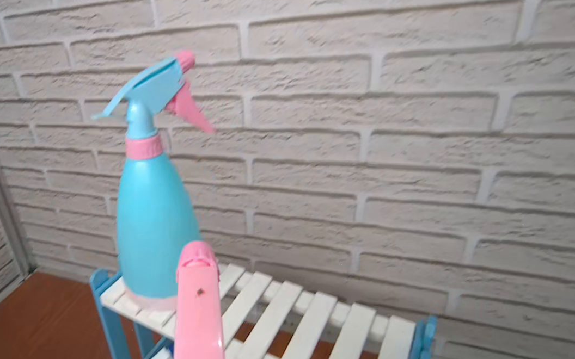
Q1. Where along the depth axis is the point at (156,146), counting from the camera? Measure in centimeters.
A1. 28.7 centimeters, roughly.

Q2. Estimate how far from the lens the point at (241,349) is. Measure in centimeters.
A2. Looks like 29.8 centimeters.

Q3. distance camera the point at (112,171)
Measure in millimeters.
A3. Around 664 millimeters.

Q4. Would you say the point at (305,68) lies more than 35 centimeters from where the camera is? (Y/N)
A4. Y

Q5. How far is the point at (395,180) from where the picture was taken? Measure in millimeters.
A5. Maybe 579 millimeters.

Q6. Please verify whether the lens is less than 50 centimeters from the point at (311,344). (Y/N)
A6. Y

